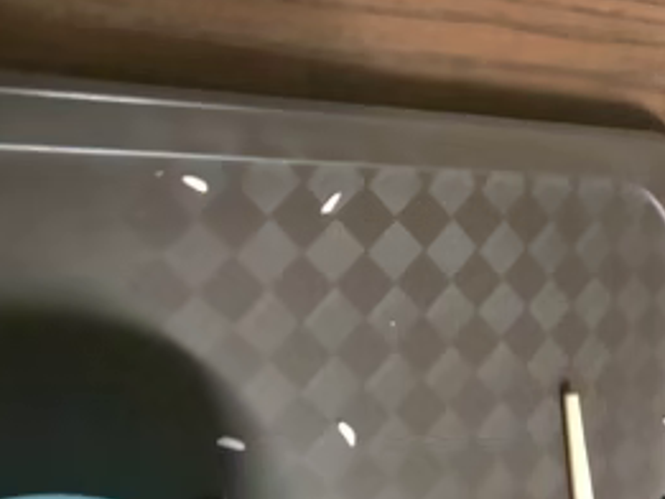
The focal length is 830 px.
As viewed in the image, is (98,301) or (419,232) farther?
(419,232)

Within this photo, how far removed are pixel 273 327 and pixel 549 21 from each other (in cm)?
12.2

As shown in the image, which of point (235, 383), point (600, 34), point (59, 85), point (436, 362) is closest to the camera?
point (59, 85)

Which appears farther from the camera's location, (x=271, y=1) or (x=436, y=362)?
(x=436, y=362)

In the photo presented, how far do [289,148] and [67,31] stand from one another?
0.181 feet

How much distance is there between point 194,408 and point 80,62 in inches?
3.28

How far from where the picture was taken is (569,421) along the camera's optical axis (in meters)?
0.24

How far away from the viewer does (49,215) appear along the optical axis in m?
0.19

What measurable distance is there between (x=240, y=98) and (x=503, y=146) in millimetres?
76

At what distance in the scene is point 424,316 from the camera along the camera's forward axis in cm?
22.6

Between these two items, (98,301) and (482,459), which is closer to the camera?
(98,301)

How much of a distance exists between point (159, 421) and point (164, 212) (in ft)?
0.16

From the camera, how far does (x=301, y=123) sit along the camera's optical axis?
0.21 metres

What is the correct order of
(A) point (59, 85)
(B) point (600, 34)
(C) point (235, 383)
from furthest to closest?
(B) point (600, 34), (C) point (235, 383), (A) point (59, 85)

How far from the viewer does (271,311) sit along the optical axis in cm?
20.9

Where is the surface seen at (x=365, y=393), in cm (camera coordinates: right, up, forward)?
(0.9, -3.8, 22.1)

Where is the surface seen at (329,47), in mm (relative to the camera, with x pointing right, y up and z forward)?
(0, 52, 215)

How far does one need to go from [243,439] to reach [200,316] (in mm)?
33

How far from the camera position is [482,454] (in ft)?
0.78

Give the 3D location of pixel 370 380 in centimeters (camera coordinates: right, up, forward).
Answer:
(1.1, -3.5, 22.1)

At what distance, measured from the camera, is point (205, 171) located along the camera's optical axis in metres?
0.20

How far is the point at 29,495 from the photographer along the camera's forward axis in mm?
190

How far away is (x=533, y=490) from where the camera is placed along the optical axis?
0.24 meters
